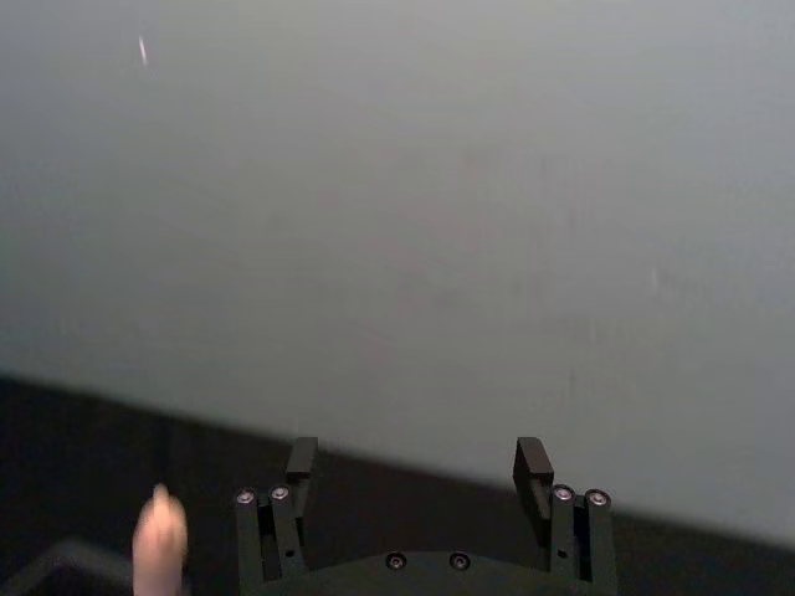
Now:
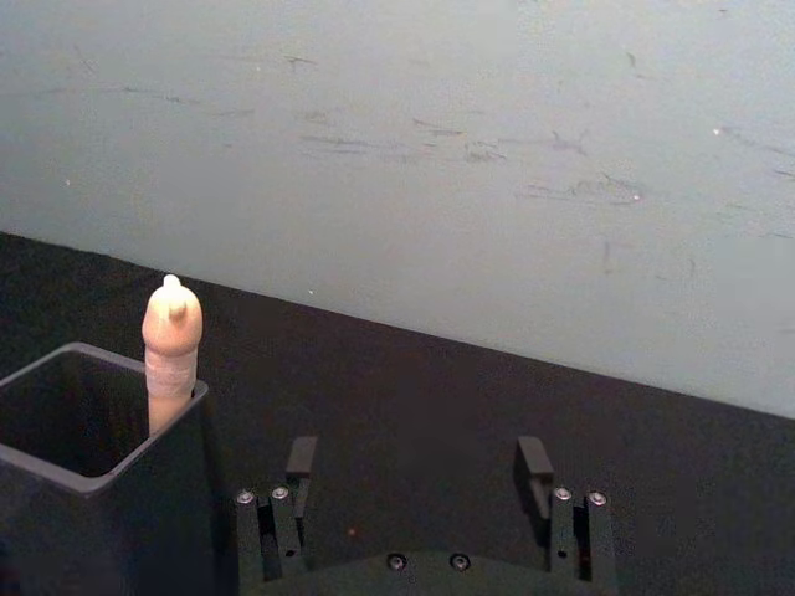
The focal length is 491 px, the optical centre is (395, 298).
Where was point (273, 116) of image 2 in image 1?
[255, 267]
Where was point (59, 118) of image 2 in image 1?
[55, 270]
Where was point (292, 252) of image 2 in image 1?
[274, 388]
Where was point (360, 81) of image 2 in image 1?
[333, 237]
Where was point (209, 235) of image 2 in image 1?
[194, 373]
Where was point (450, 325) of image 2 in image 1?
[429, 454]
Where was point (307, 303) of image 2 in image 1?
[290, 436]
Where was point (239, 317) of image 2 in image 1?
[222, 457]
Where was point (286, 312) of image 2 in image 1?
[269, 448]
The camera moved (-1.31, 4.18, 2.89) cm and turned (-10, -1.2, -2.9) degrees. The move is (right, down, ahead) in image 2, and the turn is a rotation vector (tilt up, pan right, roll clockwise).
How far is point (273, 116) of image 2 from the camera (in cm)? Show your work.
In image 1: (255, 267)
Lens distortion: small
Without the rotation = (255, 267) rotated by (10, 1.2, 2.9) degrees = (266, 173)
Shift in y = 173 - 116 = 57 px
Pixels from centre = 173 - 298 = -125 px
Depth = (focal length * move down - pixels from centre * move ahead) / shift = (491 * 4.18 - (-125) * 2.89) / 57 = (2052.38 - (-361.25)) / 57 = 2413.63 / 57 = 42.3 cm
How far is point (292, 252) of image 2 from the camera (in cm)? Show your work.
In image 1: (274, 388)
Lens distortion: small
Without the rotation = (274, 388) rotated by (10, 1.2, 2.9) degrees = (284, 295)
Shift in y = 295 - 252 = 43 px
Pixels from centre = 295 - 298 = -3 px
Depth = (focal length * move down - pixels from centre * move ahead) / shift = (491 * 4.18 - (-3) * 2.89) / 43 = (2052.38 - (-8.67)) / 43 = 2061.05 / 43 = 47.9 cm
